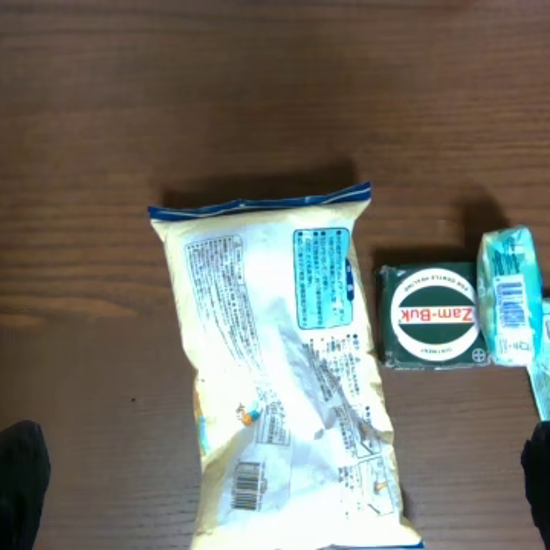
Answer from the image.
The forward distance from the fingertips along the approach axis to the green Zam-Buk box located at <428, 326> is 18.3 centimeters.
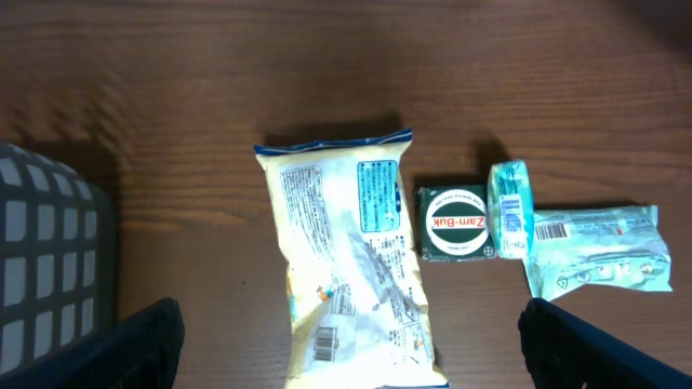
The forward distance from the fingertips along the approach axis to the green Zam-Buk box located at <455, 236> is 18.0 centimeters.
